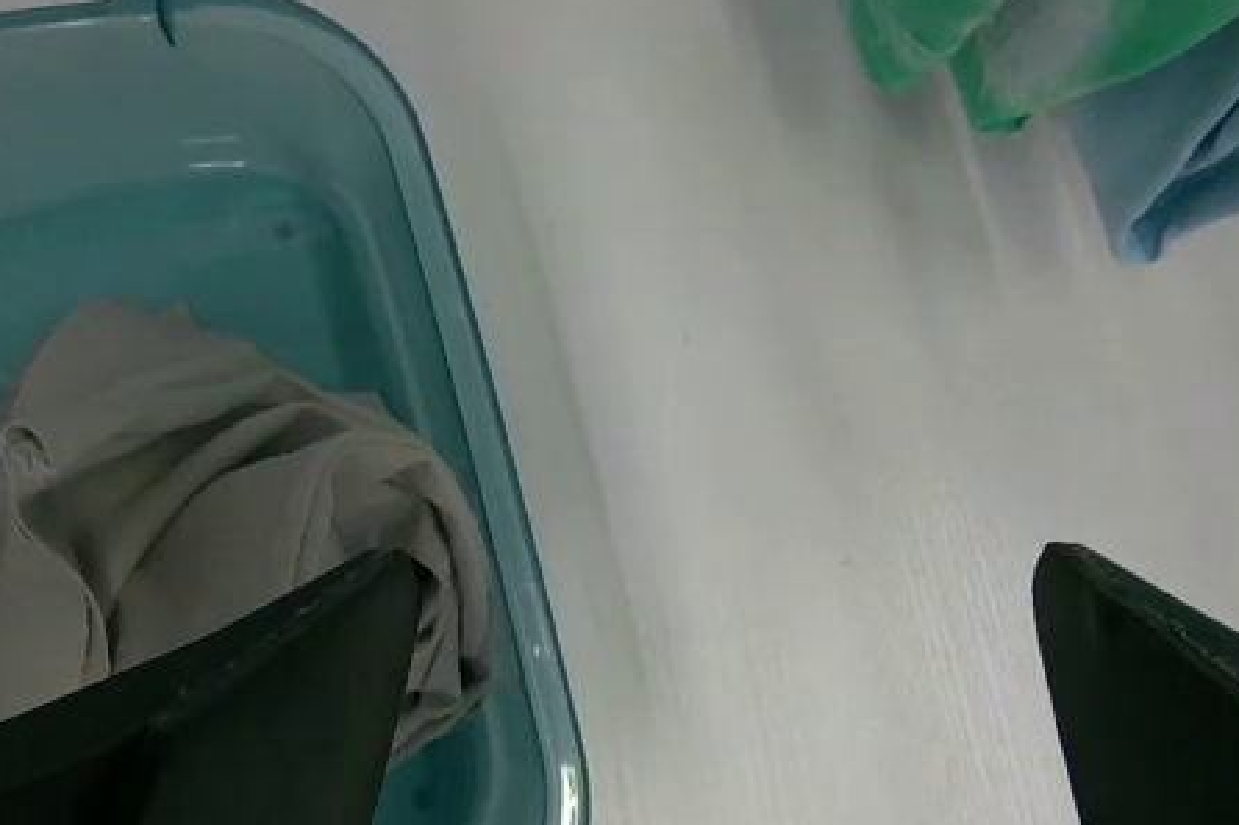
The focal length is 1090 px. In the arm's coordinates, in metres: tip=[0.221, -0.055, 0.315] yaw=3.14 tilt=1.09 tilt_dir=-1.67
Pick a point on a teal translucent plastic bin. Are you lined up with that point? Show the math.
Teal translucent plastic bin: at (165, 143)
Where the gripper would land if it went straight down: (587, 632)
Gap right in the image ~ -0.169 m
Gap up in the image ~ 0.183 m
Image right, in the arm's axes = (cos(yaw), sin(yaw)) = (cos(3.14), sin(3.14)) = (-1.000, 0.002)
Image up, in the arm's axes = (-sin(yaw), cos(yaw)) = (-0.002, -1.000)
Move = gap right * image right + gap up * image up = -0.169 * (-1.000, 0.002) + 0.183 * (-0.002, -1.000) = (0.169, -0.183) m
Goal = tip + move = (0.221, -0.055) + (0.169, -0.183) = (0.390, -0.238) m
Length of the move = sqrt(0.169**2 + (-0.183)**2) = 0.249 m
Lined up (within 0.02 m)? 0.249 >= 0.02, so no
